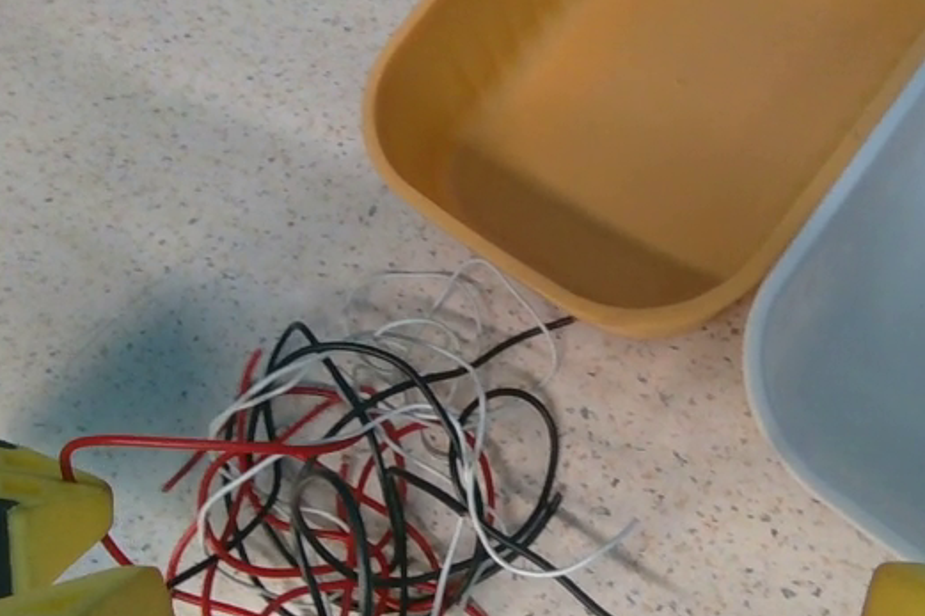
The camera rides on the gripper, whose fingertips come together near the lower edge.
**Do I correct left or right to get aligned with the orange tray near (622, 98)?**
Right

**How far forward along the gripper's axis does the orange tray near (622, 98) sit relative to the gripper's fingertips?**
Around 25.5 cm

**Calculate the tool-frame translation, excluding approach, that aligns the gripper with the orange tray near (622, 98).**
4.9 cm right; 3.4 cm up

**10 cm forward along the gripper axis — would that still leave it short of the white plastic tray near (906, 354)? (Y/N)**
Y

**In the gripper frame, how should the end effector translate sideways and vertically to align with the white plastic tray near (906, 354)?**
14.6 cm right; 4.4 cm down

